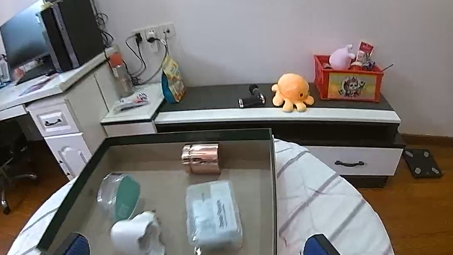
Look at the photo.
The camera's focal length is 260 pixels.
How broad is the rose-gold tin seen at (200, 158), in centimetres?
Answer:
5.4 cm
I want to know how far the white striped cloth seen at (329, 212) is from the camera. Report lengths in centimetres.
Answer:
29.0 cm
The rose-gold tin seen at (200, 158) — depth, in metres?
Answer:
0.364 m
